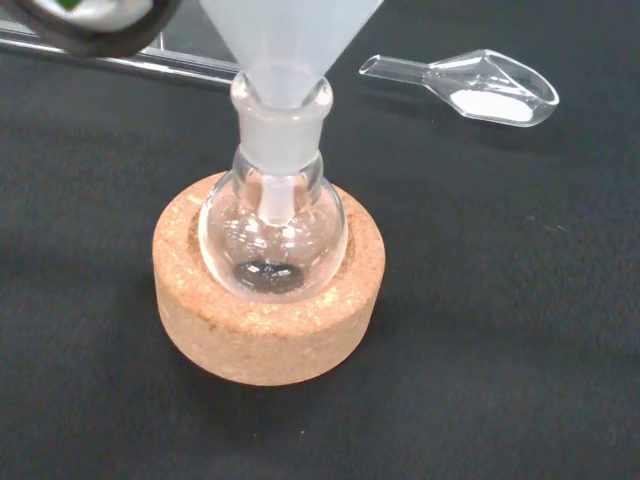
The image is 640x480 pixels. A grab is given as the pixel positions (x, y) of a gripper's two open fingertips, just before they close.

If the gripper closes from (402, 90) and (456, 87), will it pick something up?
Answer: No

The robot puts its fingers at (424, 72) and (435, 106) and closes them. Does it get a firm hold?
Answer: Yes

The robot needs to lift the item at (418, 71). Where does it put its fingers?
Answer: [[425, 61], [443, 120]]

